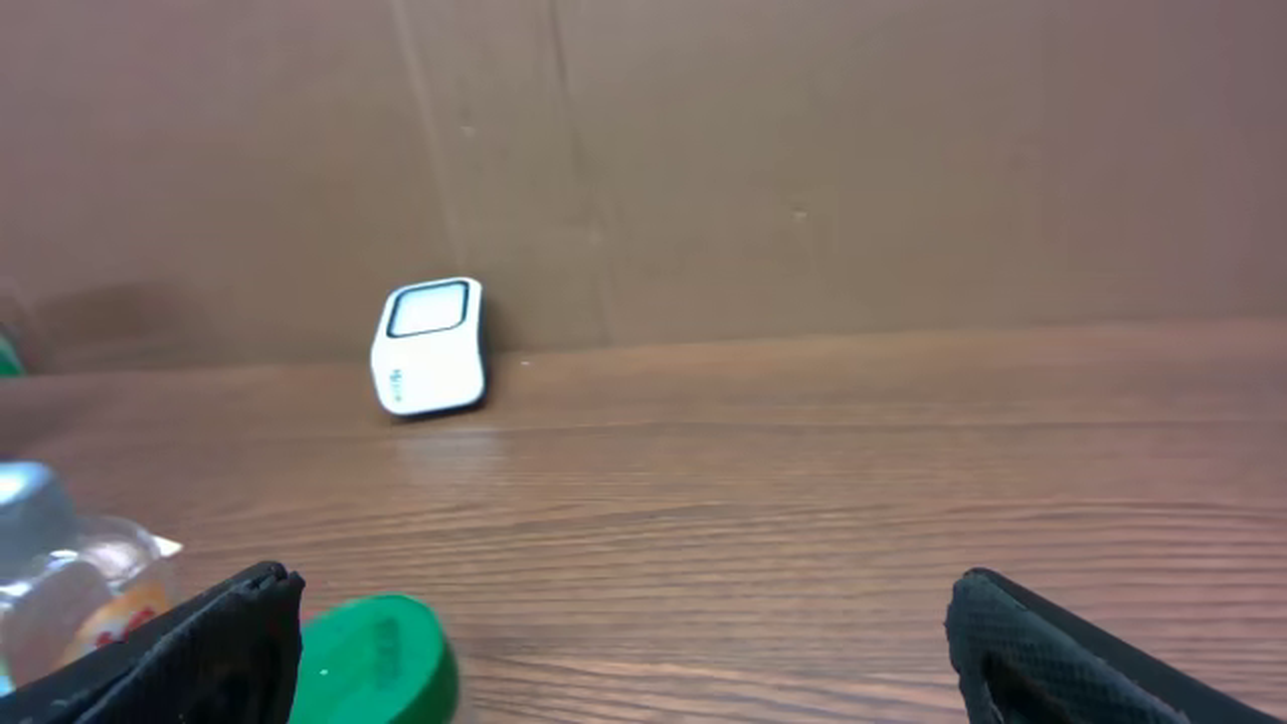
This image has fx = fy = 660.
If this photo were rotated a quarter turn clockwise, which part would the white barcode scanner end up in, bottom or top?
Top
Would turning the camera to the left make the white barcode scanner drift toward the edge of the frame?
No
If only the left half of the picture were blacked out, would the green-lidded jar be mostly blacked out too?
Yes
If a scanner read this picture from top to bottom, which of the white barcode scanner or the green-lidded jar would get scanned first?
The white barcode scanner
